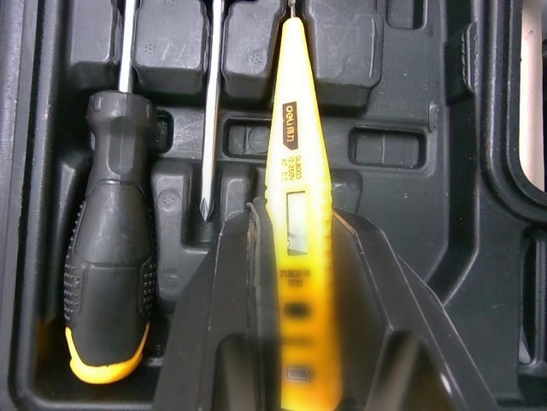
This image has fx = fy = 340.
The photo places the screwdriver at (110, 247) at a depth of 3.8 inches.
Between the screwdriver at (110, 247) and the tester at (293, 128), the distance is 2.5 inches.
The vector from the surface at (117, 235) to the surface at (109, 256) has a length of 0.3 inches.
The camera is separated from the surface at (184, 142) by 4.3 inches.
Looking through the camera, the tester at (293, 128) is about 3.8 inches away.
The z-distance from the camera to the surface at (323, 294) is 3.4 inches.
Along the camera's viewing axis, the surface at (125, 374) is 3.8 inches out.
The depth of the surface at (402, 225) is 4.5 inches.
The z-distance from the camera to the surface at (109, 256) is 3.8 inches.
